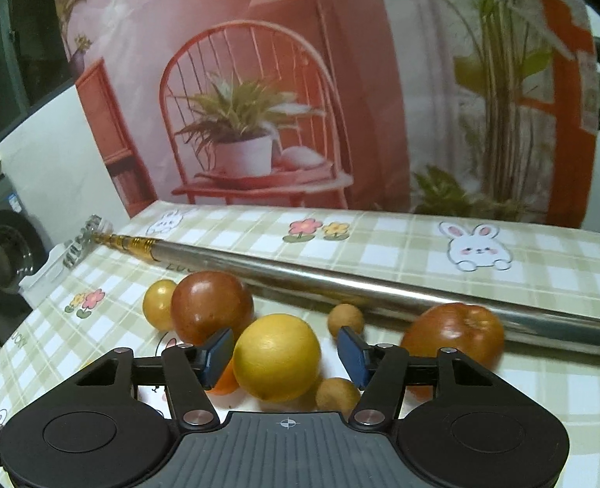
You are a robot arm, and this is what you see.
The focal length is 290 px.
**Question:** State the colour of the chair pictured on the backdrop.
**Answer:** The chair is a pinkish red.

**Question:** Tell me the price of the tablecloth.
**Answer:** Can't tell from the photo

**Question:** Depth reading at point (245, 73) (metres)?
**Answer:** 0.485 m

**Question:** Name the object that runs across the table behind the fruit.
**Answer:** A long metal pole

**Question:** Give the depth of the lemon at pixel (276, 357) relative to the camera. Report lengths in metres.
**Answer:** 0.159 m

